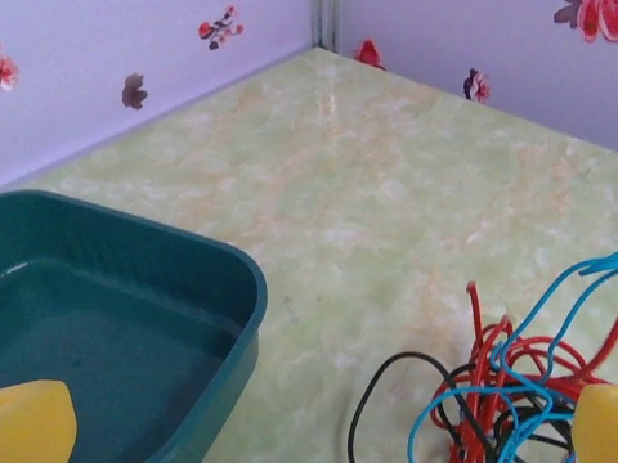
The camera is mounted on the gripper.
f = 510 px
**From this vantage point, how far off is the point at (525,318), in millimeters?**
Around 353 mm.

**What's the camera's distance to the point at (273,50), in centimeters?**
Around 70.8 cm.

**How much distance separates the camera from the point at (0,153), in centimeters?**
Around 50.0 cm.

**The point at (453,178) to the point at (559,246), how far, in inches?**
Around 4.5 in.

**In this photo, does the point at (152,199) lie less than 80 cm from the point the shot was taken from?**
Yes.

